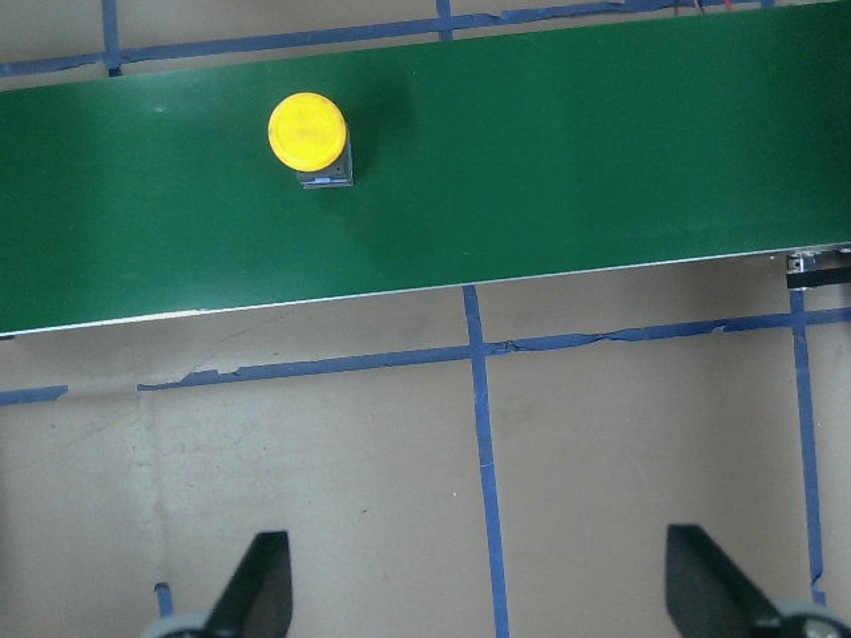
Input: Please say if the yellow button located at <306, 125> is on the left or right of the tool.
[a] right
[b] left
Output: b
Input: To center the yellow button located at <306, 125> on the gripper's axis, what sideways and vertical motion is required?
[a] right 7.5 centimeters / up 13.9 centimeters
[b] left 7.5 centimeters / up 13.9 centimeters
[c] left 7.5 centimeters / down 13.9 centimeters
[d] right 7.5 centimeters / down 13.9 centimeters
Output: b
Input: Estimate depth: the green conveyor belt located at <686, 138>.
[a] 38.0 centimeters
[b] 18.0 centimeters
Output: a
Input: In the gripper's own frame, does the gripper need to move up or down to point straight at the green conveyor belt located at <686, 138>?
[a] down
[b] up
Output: b
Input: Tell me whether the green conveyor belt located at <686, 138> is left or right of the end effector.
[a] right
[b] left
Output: a
